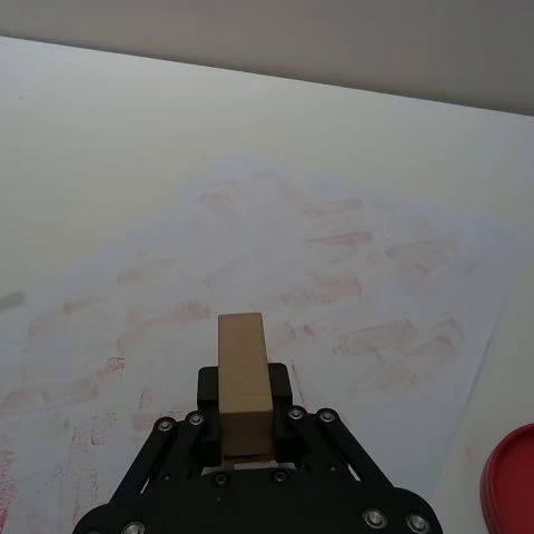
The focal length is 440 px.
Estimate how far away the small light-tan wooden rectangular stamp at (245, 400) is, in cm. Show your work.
Real span ≈ 5.4 cm
Opposite edges: (238, 314), (250, 460)
Apparent span = √((250 − 238)² + (460 − 314)²) = 146 px
Depth = focal length × real span ÷ apparent span = 440 × 5.4 ÷ 146 = 16.3 cm
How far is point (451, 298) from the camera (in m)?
0.216
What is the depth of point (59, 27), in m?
0.539
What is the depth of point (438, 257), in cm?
23.8
